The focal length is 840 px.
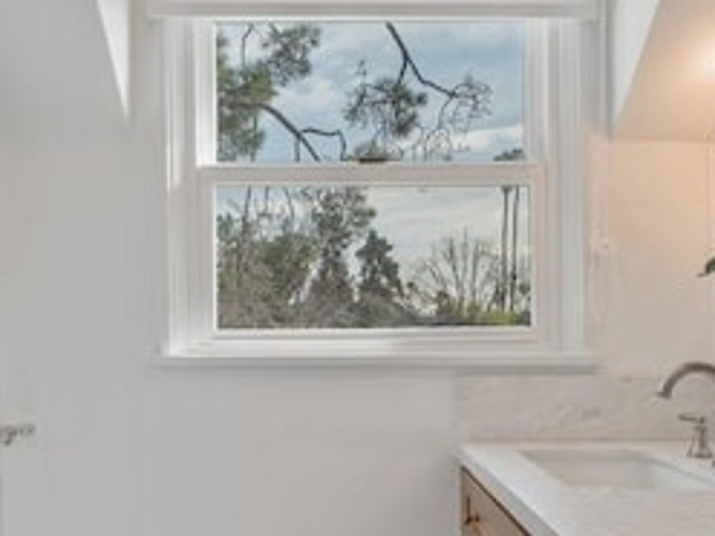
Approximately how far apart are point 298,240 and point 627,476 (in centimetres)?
93

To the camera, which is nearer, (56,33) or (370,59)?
(56,33)

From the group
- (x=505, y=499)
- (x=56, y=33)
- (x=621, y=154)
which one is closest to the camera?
(x=505, y=499)

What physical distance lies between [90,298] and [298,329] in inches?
19.4

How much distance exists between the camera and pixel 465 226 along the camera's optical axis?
208 centimetres

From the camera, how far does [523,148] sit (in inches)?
83.0

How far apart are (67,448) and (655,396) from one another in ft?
4.46

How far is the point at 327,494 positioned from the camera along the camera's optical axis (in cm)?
190

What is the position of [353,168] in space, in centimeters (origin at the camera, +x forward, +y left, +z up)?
(205, 1, 23)

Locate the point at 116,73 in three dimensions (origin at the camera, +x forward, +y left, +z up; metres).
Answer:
(1.79, 0.51, 0.41)

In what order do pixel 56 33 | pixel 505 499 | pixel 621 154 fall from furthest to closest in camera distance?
pixel 621 154 > pixel 56 33 > pixel 505 499

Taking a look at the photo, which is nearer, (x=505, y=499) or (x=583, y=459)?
(x=505, y=499)

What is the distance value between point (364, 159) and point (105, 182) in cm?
62

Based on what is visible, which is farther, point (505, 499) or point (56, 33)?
point (56, 33)

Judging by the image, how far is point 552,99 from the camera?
6.86 feet

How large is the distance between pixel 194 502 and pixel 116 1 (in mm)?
1114

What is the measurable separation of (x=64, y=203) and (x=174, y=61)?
421 millimetres

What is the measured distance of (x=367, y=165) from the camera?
2.05 metres

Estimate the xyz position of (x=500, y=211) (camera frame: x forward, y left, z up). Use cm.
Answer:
(209, -35, 13)

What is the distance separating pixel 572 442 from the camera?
191cm

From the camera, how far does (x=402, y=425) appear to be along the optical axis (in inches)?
75.5

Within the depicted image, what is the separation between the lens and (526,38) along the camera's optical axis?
2.12m

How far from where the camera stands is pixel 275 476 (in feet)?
6.23
